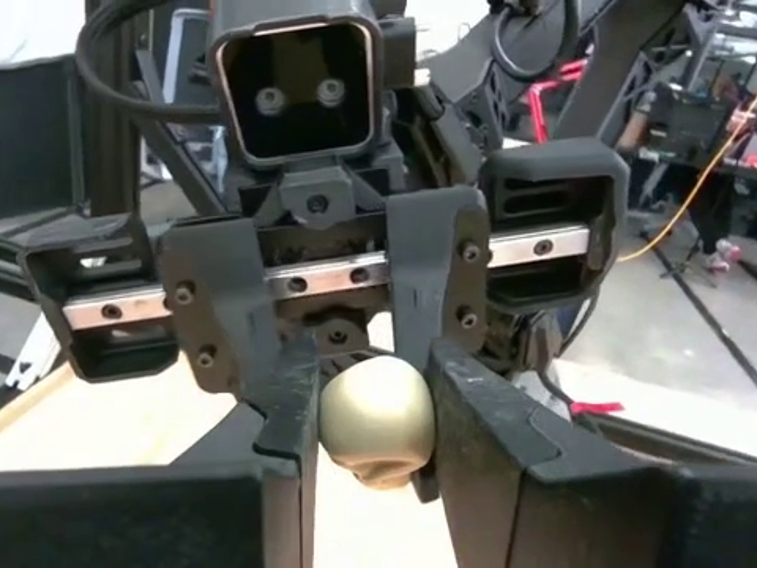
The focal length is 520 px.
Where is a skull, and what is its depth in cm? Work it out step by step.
Pixel: (377, 412)
Endpoints: (376, 357), (376, 488)
Span in the image = 488 - 357 = 131 px
Physical span ~ 2.4 cm
Depth = focal length * physical span / span in the image = 520 * 2.4 / 131 = 9.5 cm
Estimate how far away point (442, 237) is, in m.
0.139
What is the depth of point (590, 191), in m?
0.164
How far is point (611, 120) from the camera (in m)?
0.369
